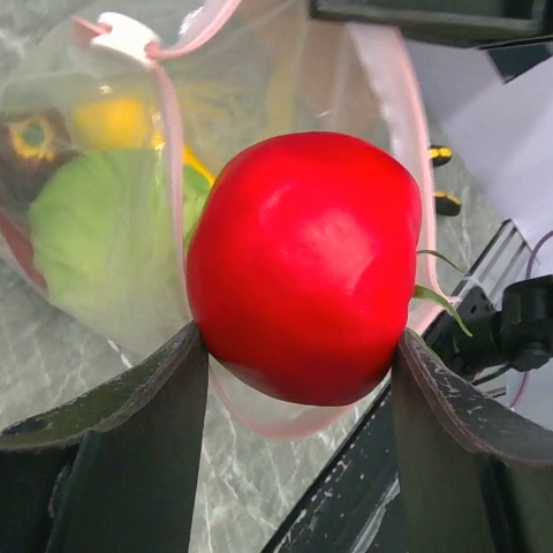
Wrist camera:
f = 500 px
### Estimate the camera's range to the tomato at (305, 265).
A: 11.6 centimeters
B: 24.1 centimeters
A

